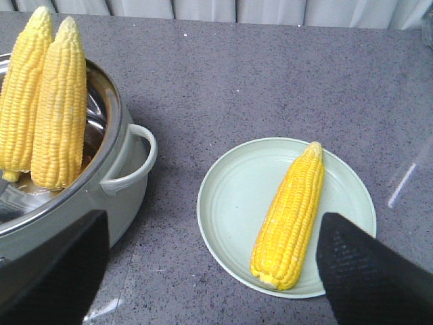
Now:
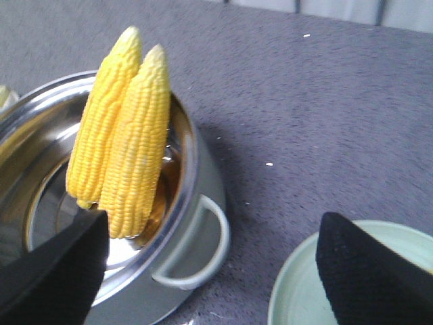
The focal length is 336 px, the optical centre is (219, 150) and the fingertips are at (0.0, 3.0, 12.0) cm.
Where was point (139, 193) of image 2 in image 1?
[70, 141]
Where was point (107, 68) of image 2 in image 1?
[24, 39]
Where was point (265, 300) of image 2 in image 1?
[193, 217]
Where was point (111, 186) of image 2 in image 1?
[43, 138]
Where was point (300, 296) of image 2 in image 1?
[219, 203]
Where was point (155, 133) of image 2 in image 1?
[78, 86]
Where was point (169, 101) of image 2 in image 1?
[85, 61]
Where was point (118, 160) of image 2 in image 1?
[47, 113]
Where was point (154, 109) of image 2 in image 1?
[74, 66]
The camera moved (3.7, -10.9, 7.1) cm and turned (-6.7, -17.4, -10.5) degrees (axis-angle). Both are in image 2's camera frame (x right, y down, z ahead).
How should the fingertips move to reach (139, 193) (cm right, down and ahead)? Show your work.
In image 1: (70, 141)
Lens distortion: small
Without the rotation = (70, 141) rotated by (6.7, 17.4, 10.5) degrees = (186, 87)
Parallax in y = 87 - 193 = -106 px
Pixels from centre = 87 - 150 = -63 px
Depth = (focal length * move down - pixels from centre * move ahead) / parallax = (336 * (-10.9) - (-63) * 7.1) / (-106) = (-3662.4 - (-447.3)) / (-106) = -3215.1 / (-106) = 30.3 cm
Right of the camera = (x - centre x) * depth / focal length = (139 - 219) * 30.3 / 336 = -7.2 cm
Down from the camera = (y - centre y) * depth / focal length = (193 - 150) * 30.3 / 336 = 3.9 cm
From the fingertips = (right, down, depth) - fingertips = (-7.2, 3.9, 30.3) - (0.0, 3.0, 12.0) = (-7.2, 0.9, 18.3) cm
Between the fingers? no
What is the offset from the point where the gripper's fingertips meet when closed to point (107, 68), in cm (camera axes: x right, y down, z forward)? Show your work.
In image 1: (24, 39)
Lens distortion: small
Without the rotation = (24, 39) rotated by (6.7, 17.4, 10.5) degrees = (161, -15)
Parallax in y = -15 - 68 = -83 px
Pixels from centre = -15 - 150 = -165 px
Depth = (focal length * move down - pixels from centre * move ahead) / parallax = (336 * (-10.9) - (-165) * 7.1) / (-83) = (-3662.4 - (-1171.5)) / (-83) = -2490.9 / (-83) = 30.0 cm
Right of the camera = (x - centre x) * depth / focal length = (107 - 219) * 30.0 / 336 = -10.0 cm
Down from the camera = (y - centre y) * depth / focal length = (68 - 150) * 30.0 / 336 = -7.3 cm
From the fingertips = (right, down, depth) - fingertips = (-10.0, -7.3, 30.0) - (0.0, 3.0, 12.0) = (-10.0, -10.3, 18.0) cm
Between the fingers? no
